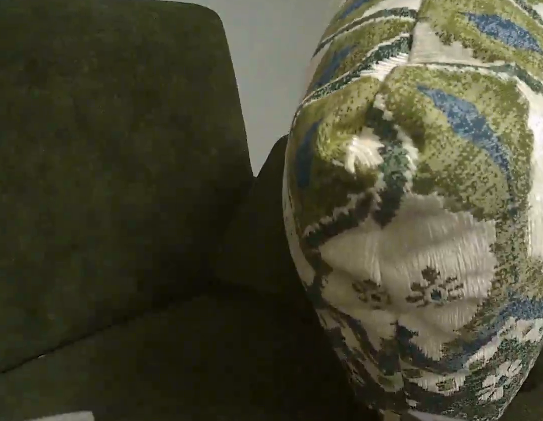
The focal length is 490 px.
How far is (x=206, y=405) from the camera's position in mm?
486

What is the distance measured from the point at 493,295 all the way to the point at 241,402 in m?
0.33

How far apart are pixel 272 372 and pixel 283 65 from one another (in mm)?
1255

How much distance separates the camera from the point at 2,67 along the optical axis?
523 millimetres

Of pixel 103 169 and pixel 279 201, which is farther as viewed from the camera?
pixel 279 201

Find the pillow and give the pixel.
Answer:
[440,148]

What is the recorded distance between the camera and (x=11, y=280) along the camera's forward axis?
50.2 centimetres

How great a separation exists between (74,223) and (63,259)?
0.04m

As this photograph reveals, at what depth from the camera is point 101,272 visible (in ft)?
1.97

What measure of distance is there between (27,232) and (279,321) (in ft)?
1.14

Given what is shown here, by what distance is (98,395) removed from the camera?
0.48 metres

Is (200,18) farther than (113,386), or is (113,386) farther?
(200,18)

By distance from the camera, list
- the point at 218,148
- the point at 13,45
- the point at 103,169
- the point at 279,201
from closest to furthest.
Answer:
1. the point at 13,45
2. the point at 103,169
3. the point at 279,201
4. the point at 218,148

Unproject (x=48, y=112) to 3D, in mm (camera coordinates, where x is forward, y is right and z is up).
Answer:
(560, -256, 117)

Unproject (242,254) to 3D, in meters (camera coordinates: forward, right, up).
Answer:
(0.725, -0.040, -0.063)

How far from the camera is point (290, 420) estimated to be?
0.48 meters

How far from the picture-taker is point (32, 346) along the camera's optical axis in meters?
0.53

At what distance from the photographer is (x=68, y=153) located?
573 millimetres
